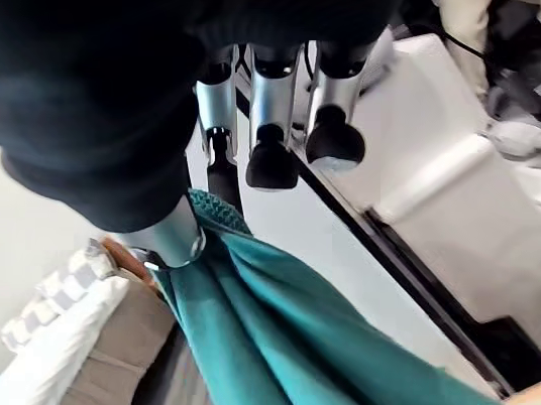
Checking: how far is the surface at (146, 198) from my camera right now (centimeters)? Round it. approx. 9 cm
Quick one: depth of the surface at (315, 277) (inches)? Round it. approx. 5 in
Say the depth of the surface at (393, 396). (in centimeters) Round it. approx. 10 cm
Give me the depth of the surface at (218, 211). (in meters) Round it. approx. 0.15 m
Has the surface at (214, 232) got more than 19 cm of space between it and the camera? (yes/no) no
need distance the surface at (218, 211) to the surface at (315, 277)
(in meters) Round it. approx. 0.06 m
